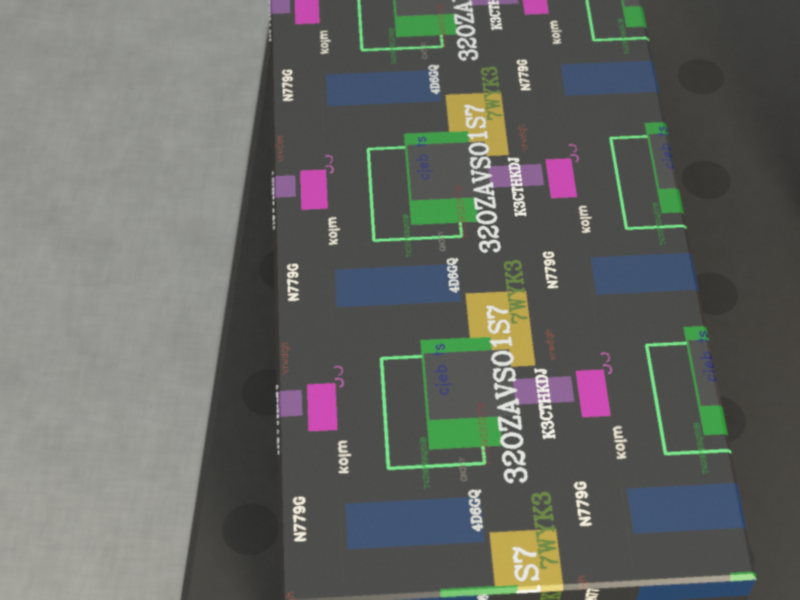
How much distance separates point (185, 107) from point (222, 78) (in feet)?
0.16

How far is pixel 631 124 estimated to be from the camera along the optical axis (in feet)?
1.13

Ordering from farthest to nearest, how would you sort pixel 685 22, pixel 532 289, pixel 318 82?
pixel 685 22 > pixel 318 82 > pixel 532 289

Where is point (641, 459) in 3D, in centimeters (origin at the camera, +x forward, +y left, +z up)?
(29.9, -4.7, -3.1)

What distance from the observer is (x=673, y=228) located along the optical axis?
12.98 inches

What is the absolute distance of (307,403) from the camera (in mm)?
306

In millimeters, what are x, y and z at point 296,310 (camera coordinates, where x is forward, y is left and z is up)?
(318, 21, -2)

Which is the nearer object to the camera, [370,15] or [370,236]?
[370,236]

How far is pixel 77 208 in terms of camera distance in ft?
4.44

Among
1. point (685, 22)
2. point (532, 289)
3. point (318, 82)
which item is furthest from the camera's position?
point (685, 22)

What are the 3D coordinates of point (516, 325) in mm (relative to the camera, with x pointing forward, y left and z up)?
(316, -24, -5)

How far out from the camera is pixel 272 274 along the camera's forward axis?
1.219ft

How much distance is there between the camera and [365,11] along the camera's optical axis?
14.32 inches

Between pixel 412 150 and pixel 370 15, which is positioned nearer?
pixel 412 150

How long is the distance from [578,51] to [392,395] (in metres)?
0.10

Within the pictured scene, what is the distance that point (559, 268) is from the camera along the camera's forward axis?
1.063 ft

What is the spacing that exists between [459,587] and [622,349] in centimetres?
6.2

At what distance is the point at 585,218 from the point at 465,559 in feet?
0.27

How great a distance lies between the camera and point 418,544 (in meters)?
0.29

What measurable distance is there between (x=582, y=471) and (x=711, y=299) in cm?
8.7

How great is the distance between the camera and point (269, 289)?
14.53 inches

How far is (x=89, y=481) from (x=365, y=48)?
907mm

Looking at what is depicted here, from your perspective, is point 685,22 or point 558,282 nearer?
point 558,282
